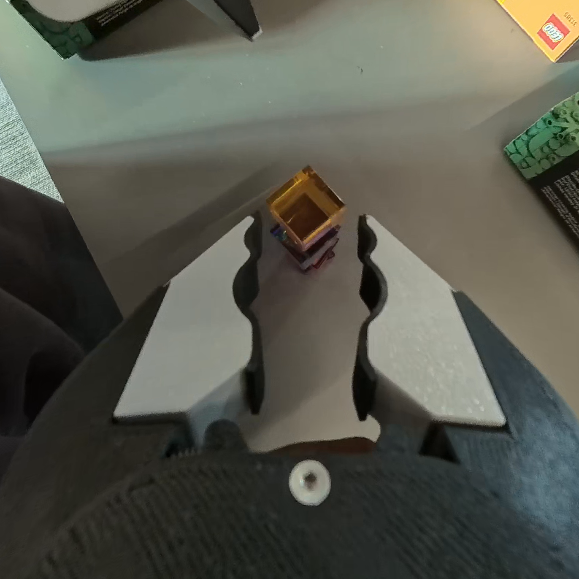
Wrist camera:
Where along the depth axis is the spot at pixel (577, 302), counting from the camera, in cm? about 24.2 centimetres
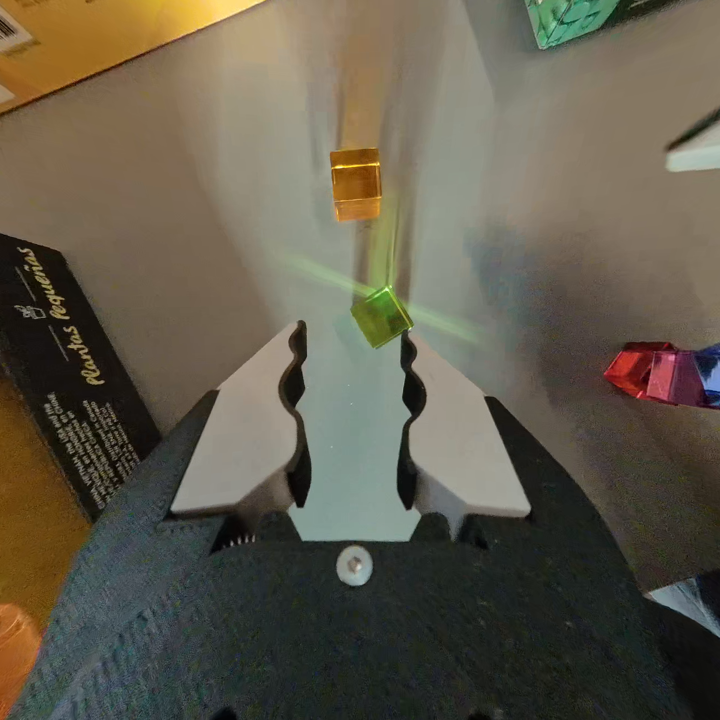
Where along the depth axis is the spot at pixel (49, 211), counting from the camera, in cm? about 17.6 centimetres
